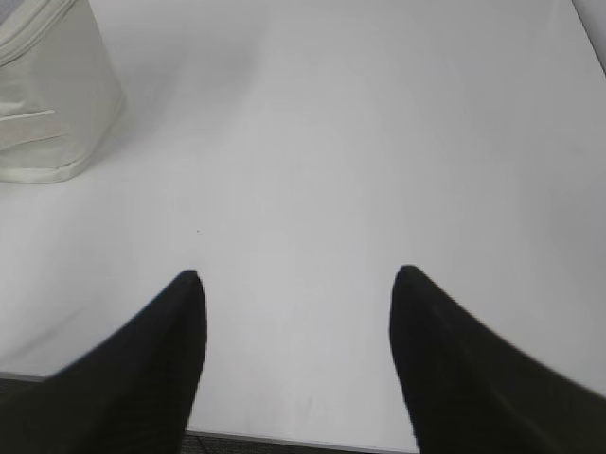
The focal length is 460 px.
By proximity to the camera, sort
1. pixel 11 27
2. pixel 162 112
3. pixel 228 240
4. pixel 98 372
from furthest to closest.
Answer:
pixel 162 112, pixel 228 240, pixel 11 27, pixel 98 372

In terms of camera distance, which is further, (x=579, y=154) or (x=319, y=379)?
(x=579, y=154)

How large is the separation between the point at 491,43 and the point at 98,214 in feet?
1.62

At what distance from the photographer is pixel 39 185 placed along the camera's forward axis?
458mm

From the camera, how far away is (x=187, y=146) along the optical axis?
1.597 ft

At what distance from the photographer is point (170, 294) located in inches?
4.03

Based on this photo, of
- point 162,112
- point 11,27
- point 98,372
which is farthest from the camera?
point 162,112

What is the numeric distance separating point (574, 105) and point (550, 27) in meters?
0.15

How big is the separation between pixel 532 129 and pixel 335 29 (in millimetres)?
274

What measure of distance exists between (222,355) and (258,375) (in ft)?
0.11

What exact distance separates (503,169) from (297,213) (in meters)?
0.21

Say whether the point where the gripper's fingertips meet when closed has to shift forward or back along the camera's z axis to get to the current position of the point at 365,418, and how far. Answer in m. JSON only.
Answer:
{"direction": "forward", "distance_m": 0.206}

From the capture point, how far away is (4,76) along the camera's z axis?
347mm

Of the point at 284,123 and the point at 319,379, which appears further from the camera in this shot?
the point at 284,123

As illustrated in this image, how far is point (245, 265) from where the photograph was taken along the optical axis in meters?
0.40

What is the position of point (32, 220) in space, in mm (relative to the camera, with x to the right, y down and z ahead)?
(-252, 10, 433)

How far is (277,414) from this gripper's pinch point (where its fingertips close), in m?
0.24

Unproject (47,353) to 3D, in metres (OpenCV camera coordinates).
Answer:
(-0.197, 0.110, 0.359)

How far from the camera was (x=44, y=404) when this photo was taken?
0.07 metres

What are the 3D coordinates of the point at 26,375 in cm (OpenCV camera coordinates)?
(-20.8, 12.4, 34.9)

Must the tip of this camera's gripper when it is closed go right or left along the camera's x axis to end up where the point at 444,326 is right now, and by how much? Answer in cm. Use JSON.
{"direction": "right", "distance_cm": 2.7}

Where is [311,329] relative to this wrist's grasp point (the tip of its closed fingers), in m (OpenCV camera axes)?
(0.007, 0.069, 0.244)

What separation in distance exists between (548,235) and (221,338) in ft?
0.97

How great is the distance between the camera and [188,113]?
20.34 inches

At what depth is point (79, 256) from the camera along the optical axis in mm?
409

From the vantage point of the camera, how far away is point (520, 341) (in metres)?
0.36
